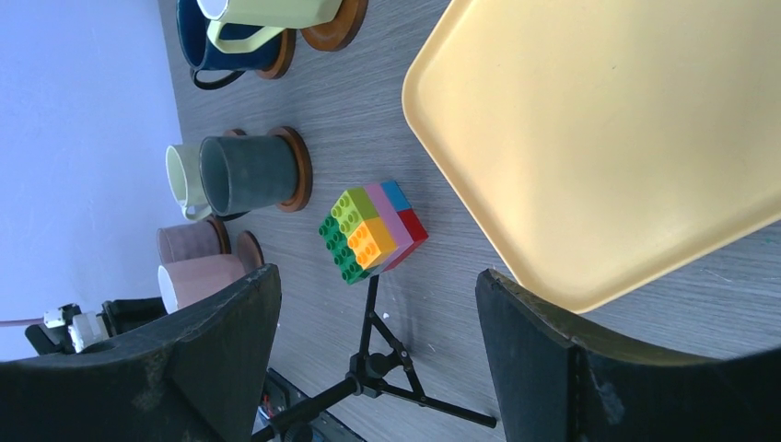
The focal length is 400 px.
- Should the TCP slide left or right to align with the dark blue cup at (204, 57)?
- Left
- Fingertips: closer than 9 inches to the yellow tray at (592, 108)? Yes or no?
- Yes
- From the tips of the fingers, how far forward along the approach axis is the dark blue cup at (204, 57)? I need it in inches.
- 12 inches
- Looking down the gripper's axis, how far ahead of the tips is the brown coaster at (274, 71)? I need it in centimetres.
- 36 centimetres
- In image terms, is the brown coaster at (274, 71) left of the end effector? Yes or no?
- Yes
